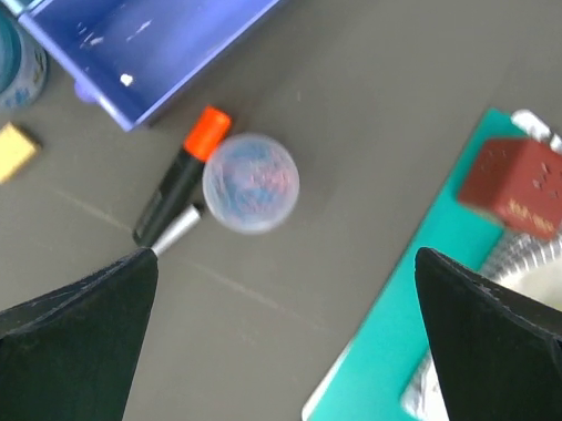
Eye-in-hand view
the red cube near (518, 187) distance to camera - 0.284 metres
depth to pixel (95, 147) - 0.301 metres
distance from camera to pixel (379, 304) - 0.346 metres
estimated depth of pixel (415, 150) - 0.333 metres
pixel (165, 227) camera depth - 0.308 metres
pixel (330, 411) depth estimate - 0.351 metres
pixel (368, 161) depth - 0.329 metres
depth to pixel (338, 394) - 0.350 metres
